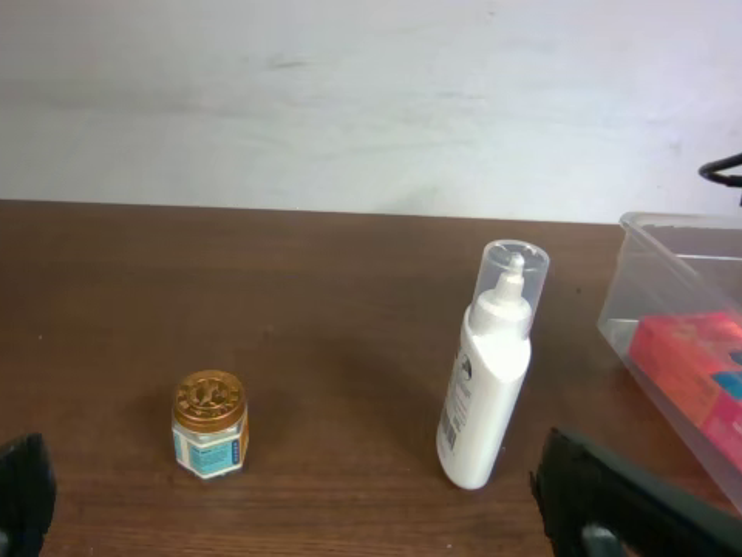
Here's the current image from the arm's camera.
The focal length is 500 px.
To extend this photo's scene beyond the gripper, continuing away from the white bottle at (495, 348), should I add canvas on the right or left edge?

left

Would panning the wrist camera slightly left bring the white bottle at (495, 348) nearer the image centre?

no

